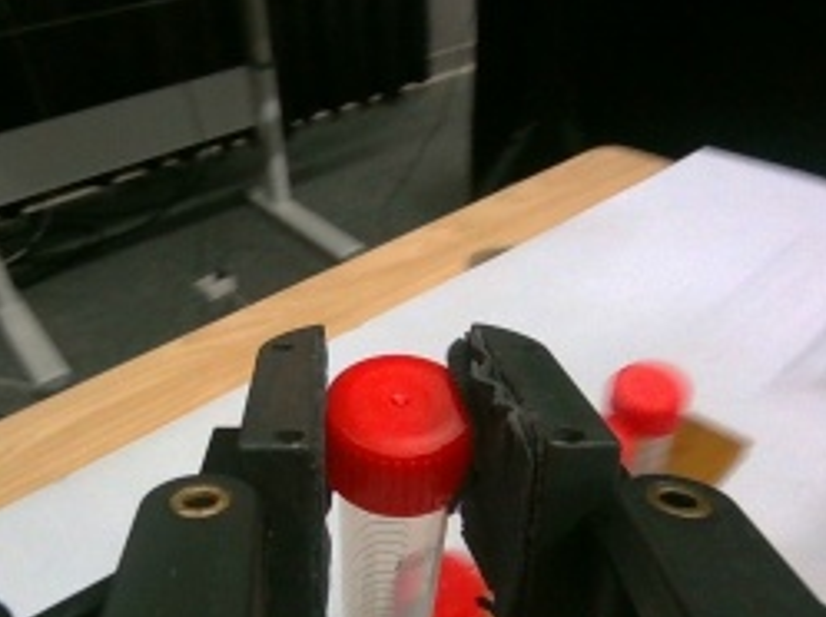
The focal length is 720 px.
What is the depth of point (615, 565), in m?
0.070
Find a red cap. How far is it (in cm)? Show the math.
Pixel: (399, 422)
Opposite edges: (398, 356), (398, 515)
Size in pixels = 515 - 356 = 159 px
Real size ≈ 2.0 cm
Depth = focal length * real size / size in pixels = 720 * 2.0 / 159 = 9.1 cm
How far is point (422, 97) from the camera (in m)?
2.647
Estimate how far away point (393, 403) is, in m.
0.087
